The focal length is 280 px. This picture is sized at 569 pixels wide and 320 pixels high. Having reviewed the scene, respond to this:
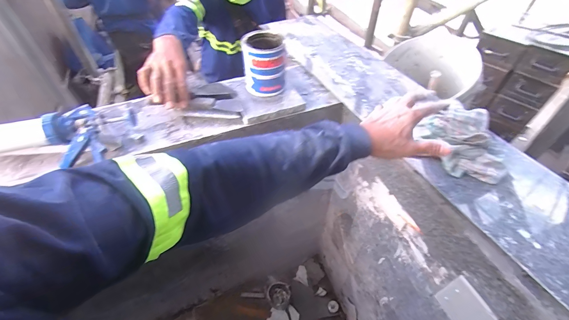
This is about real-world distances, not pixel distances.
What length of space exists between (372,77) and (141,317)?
133.1 centimetres

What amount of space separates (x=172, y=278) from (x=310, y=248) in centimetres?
63.4

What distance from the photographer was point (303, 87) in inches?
30.22

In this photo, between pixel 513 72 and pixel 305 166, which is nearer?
pixel 305 166

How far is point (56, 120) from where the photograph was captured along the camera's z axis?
0.543 meters

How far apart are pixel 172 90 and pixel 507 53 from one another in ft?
5.354

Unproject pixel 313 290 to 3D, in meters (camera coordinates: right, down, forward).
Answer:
(0.149, 0.657, 1.416)

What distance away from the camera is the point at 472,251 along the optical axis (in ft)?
1.552

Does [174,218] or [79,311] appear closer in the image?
[174,218]

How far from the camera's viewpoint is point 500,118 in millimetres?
1545

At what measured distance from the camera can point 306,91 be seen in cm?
74.9

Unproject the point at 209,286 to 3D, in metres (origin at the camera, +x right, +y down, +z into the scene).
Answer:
(-0.344, 0.584, 1.293)

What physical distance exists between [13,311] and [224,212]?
19.8 cm

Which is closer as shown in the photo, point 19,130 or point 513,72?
point 19,130

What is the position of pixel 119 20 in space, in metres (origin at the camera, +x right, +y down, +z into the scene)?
(-1.023, -0.863, 1.741)

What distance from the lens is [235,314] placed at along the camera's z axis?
4.427 feet

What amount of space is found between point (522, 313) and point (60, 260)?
22.82 inches

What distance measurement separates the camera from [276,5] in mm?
1343

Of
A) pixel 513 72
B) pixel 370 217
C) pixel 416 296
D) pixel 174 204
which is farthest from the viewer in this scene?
pixel 513 72

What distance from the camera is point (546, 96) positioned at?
1.393 m

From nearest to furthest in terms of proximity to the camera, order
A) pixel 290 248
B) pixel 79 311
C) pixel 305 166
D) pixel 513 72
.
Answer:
pixel 305 166 → pixel 79 311 → pixel 290 248 → pixel 513 72

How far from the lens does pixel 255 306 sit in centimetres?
136.9

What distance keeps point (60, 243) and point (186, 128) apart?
19.47 inches
